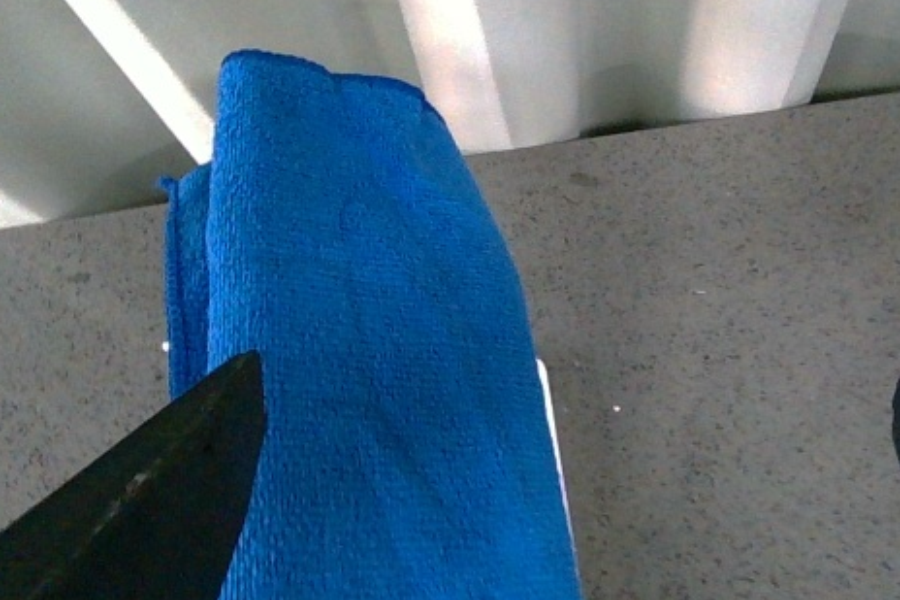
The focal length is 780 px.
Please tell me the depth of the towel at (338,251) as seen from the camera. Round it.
0.23 m
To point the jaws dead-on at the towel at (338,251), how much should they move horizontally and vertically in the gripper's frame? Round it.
0.06 m left / 0.05 m down
